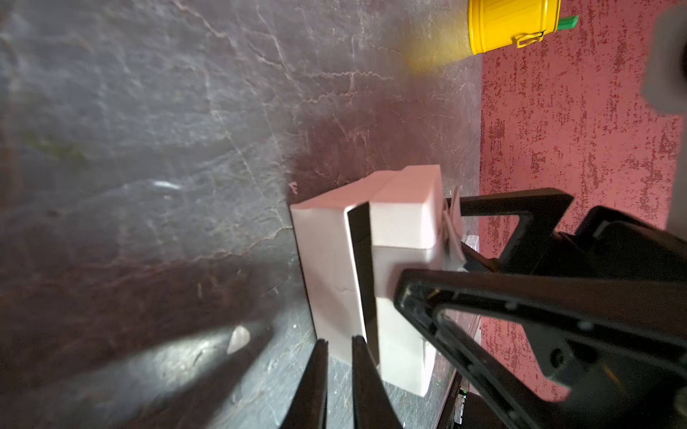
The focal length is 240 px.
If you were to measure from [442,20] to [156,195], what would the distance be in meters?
0.350

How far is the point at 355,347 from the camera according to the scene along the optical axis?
8.7 centimetres

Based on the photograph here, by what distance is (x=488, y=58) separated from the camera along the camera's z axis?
0.562 meters

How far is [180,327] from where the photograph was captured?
0.073m

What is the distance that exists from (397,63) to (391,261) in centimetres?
16.7

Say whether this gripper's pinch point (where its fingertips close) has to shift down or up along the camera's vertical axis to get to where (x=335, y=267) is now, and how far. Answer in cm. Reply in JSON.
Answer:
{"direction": "up", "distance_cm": 2.9}

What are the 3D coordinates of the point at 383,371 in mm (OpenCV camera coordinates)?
(18, 63, 102)

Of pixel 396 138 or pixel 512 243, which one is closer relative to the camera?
pixel 512 243

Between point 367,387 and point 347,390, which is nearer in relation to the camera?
point 367,387

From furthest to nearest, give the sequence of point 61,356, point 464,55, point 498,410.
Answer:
point 464,55
point 498,410
point 61,356

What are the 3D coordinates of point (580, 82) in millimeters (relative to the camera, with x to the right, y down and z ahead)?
(474, -241, 476)

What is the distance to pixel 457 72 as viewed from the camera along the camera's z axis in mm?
348

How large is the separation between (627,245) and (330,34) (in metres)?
0.169

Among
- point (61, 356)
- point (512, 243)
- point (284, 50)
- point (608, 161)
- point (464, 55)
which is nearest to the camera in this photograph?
point (61, 356)

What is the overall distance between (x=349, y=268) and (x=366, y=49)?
131 mm

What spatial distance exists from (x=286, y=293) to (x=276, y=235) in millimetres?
25

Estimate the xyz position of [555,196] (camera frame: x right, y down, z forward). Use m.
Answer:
(0.113, -0.008, 0.128)

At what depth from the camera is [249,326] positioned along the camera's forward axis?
9.2 centimetres

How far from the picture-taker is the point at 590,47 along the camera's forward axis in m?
0.464

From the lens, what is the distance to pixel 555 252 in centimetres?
13.5

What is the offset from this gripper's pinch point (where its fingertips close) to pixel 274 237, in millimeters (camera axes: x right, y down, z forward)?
(-28, -41, 5)

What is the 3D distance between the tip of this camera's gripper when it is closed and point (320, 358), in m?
0.016

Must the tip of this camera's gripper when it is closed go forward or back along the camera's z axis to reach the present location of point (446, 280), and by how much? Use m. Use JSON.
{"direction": "back", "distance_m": 0.020}

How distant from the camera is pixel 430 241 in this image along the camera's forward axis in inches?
3.11

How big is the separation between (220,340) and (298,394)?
34mm

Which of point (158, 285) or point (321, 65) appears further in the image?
point (321, 65)

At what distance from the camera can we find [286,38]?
0.335ft
